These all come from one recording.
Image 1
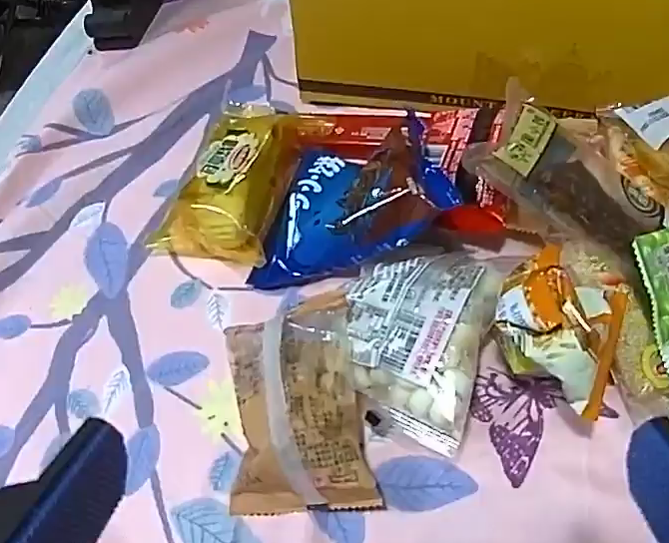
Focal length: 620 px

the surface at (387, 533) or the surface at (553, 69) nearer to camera The surface at (387, 533)
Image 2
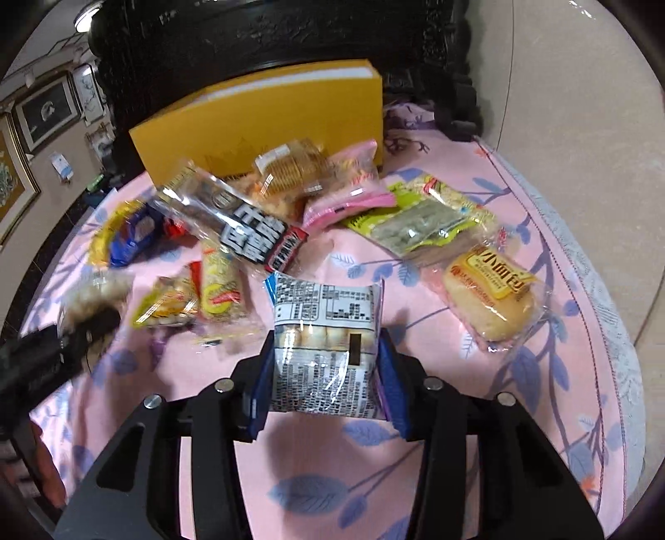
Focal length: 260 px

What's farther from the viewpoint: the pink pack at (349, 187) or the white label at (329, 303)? The pink pack
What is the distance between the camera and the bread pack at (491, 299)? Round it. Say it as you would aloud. Thirteen centimetres
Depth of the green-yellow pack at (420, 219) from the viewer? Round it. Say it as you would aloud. Nineteen centimetres
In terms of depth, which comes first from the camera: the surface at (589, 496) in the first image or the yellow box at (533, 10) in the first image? The surface at (589, 496) in the first image
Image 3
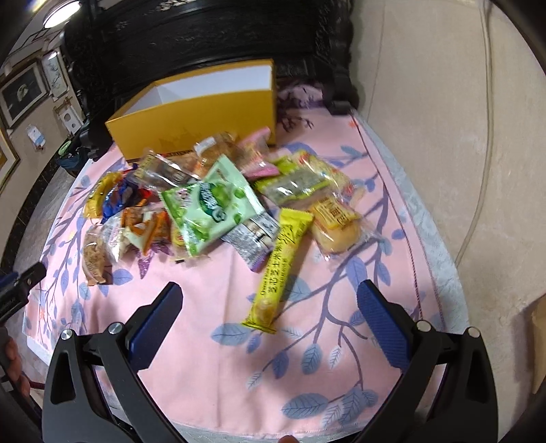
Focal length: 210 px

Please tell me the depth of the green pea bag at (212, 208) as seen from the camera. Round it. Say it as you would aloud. Twenty-four centimetres
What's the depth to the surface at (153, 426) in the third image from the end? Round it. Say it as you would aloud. Twenty-seven centimetres
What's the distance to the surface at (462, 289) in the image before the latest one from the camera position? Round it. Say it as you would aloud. Fourteen centimetres
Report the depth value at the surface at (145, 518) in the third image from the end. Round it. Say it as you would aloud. Twenty-four centimetres
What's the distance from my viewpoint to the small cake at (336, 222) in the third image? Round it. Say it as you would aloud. Twenty-two centimetres
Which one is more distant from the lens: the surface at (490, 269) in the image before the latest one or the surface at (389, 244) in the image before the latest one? The surface at (389, 244) in the image before the latest one
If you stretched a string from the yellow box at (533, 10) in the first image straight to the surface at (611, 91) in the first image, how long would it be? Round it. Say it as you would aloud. Seven centimetres
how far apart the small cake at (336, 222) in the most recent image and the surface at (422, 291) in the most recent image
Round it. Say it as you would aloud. Fourteen centimetres
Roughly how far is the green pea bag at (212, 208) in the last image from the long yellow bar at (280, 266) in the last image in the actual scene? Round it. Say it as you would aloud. Ten centimetres
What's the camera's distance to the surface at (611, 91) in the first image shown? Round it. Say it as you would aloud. Thirty-three centimetres
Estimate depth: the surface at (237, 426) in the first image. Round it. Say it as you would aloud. Twenty-seven centimetres
